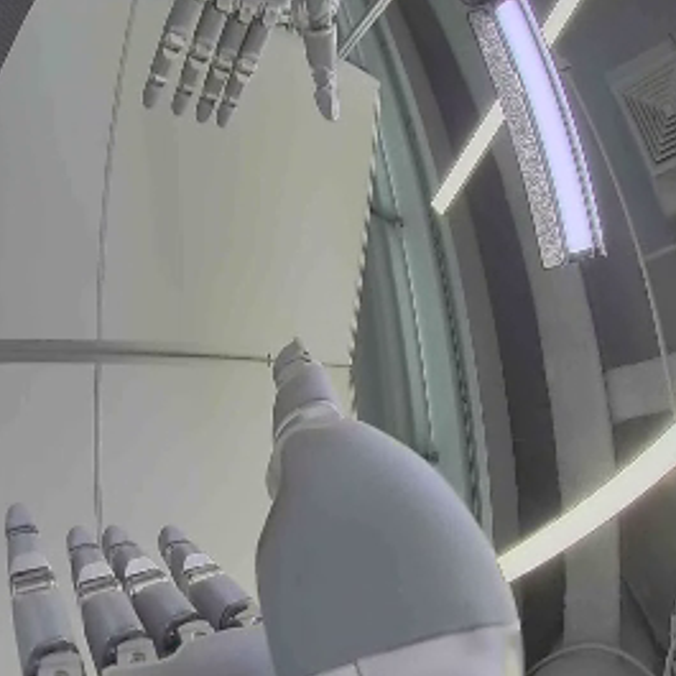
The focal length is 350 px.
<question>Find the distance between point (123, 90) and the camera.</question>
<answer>90.3cm</answer>
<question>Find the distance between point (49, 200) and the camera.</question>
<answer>76.3cm</answer>
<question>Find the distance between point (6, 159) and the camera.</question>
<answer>66.3cm</answer>
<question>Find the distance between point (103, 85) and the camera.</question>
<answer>87.3cm</answer>
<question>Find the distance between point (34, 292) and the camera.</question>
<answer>71.1cm</answer>
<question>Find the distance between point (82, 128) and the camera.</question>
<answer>83.5cm</answer>
